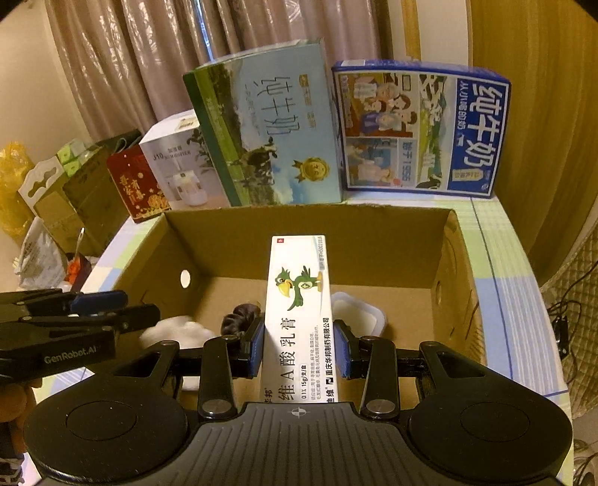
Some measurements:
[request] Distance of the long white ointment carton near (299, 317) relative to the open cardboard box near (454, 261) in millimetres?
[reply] Approx. 159 mm
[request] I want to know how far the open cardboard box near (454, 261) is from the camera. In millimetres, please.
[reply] Approx. 220 mm
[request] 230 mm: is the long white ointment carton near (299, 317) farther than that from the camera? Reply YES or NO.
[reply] NO
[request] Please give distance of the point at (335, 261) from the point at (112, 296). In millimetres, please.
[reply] Approx. 244 mm
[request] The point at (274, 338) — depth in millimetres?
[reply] Approx. 137 mm
